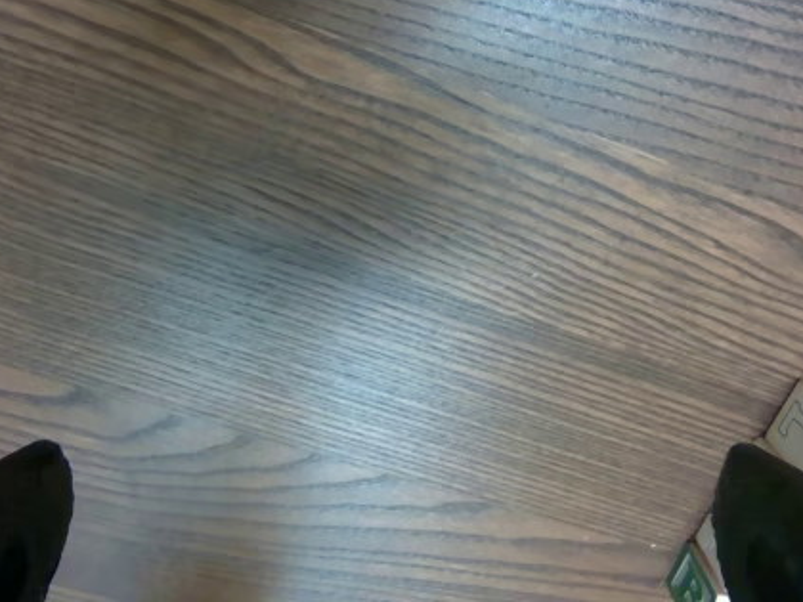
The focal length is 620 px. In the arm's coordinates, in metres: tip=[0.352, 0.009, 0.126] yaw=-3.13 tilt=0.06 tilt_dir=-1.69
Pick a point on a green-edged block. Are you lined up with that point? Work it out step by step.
Green-edged block: pixel (689, 564)
Where the gripper would land: (379, 206)
Error right in the picture ≈ 0.142 m
Error up in the picture ≈ -0.169 m
Picture right, in the arm's axes = (cos(yaw), sin(yaw)) = (cos(-3.13), sin(-3.13)) = (-1.000, -0.012)
Picture up, in the arm's axes = (-sin(yaw), cos(yaw)) = (0.012, -1.000)
Move = error right * picture right + error up * picture up = 0.142 * (-1.000, -0.012) + (-0.169) * (0.012, -1.000) = (-0.144, 0.167) m
Target = tip + move = (0.352, 0.009) + (-0.144, 0.167) = (0.208, 0.176) m
Distance to move = sqrt((-0.144)^2 + 0.167^2) = 0.221 m
Lined up (within 0.02 m)? 0.221 >= 0.02, so no
